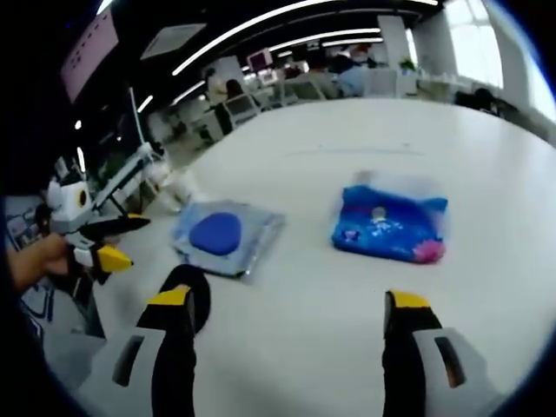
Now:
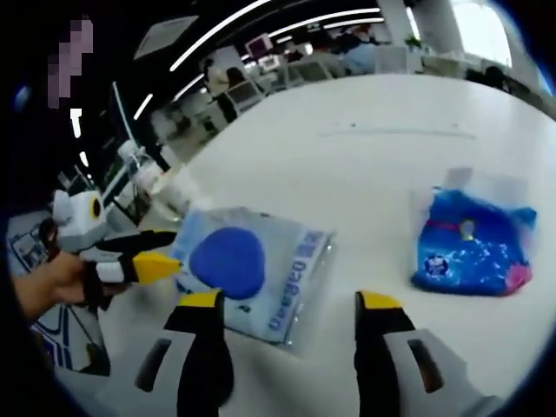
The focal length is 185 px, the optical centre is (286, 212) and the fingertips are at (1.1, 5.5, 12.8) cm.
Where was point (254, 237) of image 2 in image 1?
[236, 218]
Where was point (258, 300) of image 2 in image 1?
[233, 254]
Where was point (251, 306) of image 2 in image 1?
[228, 257]
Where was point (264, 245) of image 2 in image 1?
[242, 222]
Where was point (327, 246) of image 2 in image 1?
[282, 222]
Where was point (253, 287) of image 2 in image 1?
[231, 247]
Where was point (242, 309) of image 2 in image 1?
[222, 260]
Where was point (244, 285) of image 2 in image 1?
[225, 246]
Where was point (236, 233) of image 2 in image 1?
[224, 215]
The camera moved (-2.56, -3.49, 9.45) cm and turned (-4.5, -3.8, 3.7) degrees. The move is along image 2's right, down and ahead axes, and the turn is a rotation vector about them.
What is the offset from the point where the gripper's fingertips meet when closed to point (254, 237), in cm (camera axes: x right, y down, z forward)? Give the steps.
Match in image 1: (236, 218)
Lens distortion: small
Without the rotation = (236, 218) rotated by (4.5, 3.8, -3.7) degrees = (249, 206)
Parallax in y = 206 - 237 = -31 px
Pixels from centre = 206 - 212 = -6 px
Depth = (focal length * move down - pixels from centre * move ahead) / parallax = (185 * (-3.49) - (-6) * 9.45) / (-31) = (-645.65 - (-56.7)) / (-31) = -588.95 / (-31) = 19.0 cm
Right of the camera ≈ -3.4 cm
Down from the camera ≈ 2.7 cm
Offset = (right, down, depth) - fingertips = (-3.4, 2.7, 19.0) - (1.1, 5.5, 12.8) = (-4.5, -2.8, 6.2) cm
If I closed now, would that point be between the fingertips? no
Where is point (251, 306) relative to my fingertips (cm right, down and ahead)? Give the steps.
Match in image 1: (228, 257)
Lens distortion: too large to triangulate
Estimated depth ≈ 14.0 cm
Right of the camera ≈ -3.0 cm
Down from the camera ≈ 8.0 cm
Offset = (right, down, depth) - fingertips = (-3.0, 8.0, 14.0) - (1.1, 5.5, 12.8) = (-4.1, 2.5, 1.2) cm
If I closed now, would that point be between the fingertips? no
